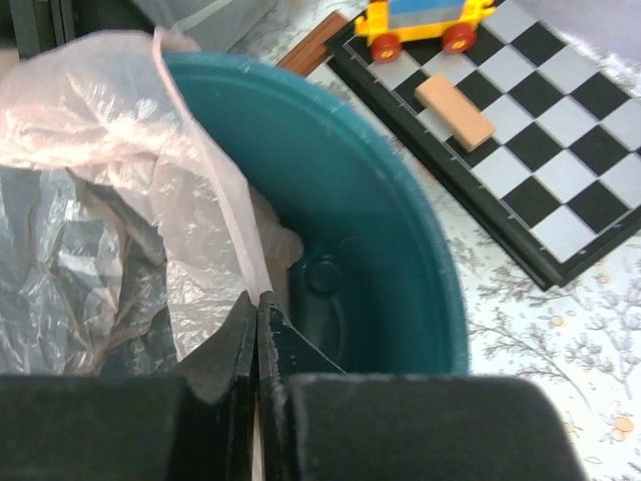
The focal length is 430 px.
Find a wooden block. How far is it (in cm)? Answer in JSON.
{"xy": [441, 97], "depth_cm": 38.8}
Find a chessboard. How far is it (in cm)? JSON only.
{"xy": [570, 179], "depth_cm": 36.5}
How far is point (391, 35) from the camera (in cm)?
40.0
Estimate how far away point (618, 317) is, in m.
0.371
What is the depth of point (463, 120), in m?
0.380
